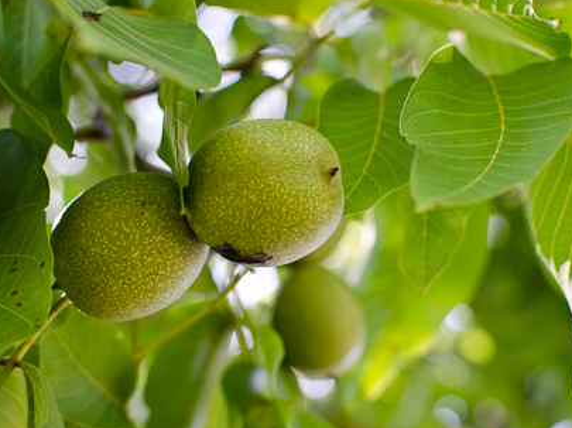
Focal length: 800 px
i wonder if the green walnut near [264, 192] is wider than 8cm
No
